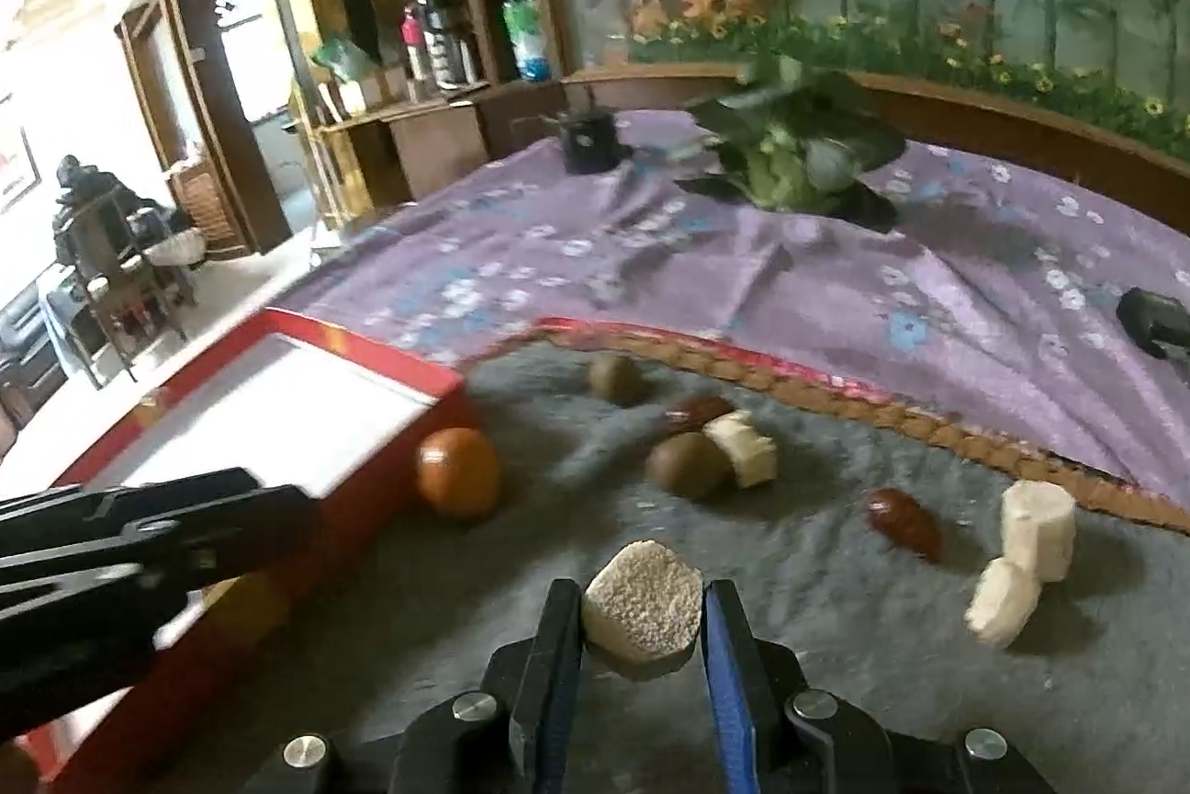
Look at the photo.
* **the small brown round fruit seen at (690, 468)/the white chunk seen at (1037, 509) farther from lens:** the small brown round fruit
